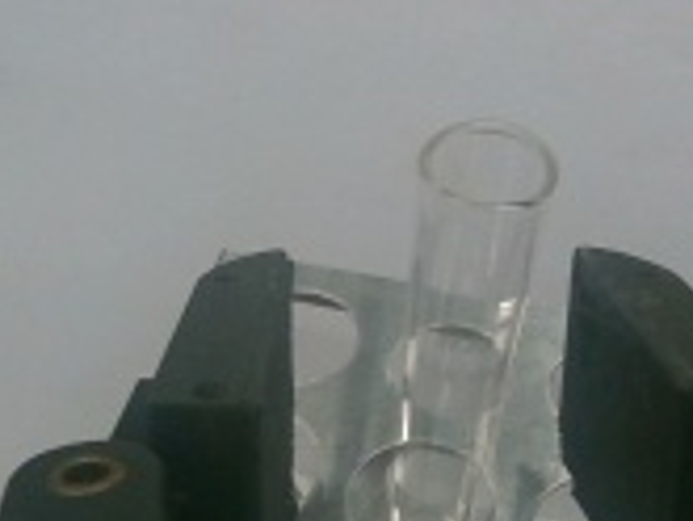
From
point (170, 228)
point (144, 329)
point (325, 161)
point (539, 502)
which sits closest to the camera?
point (539, 502)

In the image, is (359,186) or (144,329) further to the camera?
(359,186)

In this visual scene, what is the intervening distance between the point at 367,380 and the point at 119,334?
0.121m

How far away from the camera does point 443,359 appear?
0.384 ft

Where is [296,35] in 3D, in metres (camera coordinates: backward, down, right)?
(-0.333, -0.079, -0.018)

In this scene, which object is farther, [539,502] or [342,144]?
[342,144]

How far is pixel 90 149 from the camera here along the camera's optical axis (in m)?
0.288

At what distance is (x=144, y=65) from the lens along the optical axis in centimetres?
32.0

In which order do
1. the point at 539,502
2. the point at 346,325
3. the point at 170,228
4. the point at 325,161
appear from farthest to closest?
the point at 325,161 → the point at 170,228 → the point at 346,325 → the point at 539,502

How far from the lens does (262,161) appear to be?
0.283 metres

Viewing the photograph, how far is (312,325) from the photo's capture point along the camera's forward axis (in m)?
0.137

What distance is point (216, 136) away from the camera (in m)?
0.292

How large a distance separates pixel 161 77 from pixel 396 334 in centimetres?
20.6

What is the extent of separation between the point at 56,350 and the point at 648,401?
18.1cm

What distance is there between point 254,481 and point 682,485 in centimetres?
3.5

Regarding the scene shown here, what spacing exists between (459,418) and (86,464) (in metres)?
0.061

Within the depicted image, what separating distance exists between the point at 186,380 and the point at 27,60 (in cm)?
27.4

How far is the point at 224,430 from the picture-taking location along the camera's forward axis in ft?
0.245

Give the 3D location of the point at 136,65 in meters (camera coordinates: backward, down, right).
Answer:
(-0.320, -0.066, -0.072)

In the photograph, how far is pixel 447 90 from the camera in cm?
30.9

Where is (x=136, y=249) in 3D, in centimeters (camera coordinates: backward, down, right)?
(-25.5, -0.3, -5.8)

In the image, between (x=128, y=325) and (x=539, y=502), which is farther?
(x=128, y=325)

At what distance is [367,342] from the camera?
0.134 metres
